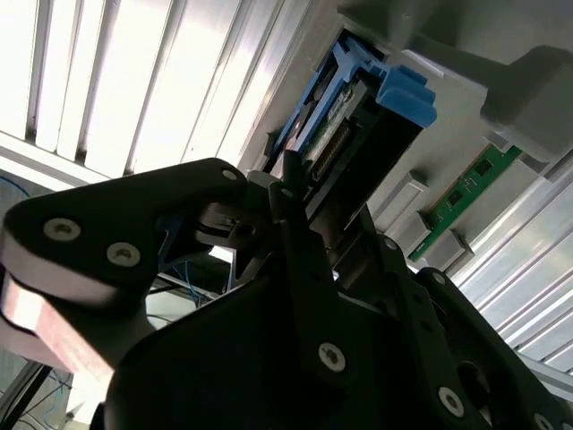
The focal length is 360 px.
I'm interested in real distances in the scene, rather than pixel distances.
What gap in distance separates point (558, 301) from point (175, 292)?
3.965 feet

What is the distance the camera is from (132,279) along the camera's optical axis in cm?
6.7

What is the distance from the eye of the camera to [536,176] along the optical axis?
274mm

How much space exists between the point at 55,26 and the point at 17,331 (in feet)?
0.805

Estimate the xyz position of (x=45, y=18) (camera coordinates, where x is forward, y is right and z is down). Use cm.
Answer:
(23.8, -16.3, -13.2)

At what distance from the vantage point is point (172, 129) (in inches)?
10.83

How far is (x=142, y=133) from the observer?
27.9cm

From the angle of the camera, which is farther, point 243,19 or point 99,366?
point 243,19

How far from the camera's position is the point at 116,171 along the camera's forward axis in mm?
299

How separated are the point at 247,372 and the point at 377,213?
244mm

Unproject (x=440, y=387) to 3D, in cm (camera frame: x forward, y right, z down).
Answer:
(7.1, 3.2, 3.5)

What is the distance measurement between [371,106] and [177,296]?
1.334 metres

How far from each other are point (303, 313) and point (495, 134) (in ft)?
0.798

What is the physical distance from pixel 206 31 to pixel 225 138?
0.247 ft

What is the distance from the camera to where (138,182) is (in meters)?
0.091

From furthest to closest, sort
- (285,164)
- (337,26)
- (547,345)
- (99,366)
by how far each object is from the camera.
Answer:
1. (547,345)
2. (337,26)
3. (285,164)
4. (99,366)

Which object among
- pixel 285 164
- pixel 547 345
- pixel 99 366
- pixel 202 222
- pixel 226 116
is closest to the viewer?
pixel 99 366

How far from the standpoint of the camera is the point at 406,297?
9.6cm

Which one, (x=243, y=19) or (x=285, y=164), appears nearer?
(x=285, y=164)

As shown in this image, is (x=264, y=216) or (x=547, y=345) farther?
(x=547, y=345)

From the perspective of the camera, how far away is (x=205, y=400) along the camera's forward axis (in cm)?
5.7

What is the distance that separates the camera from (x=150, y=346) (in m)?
0.062

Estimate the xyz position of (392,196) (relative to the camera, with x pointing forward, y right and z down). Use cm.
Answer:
(28.4, 8.5, -1.3)
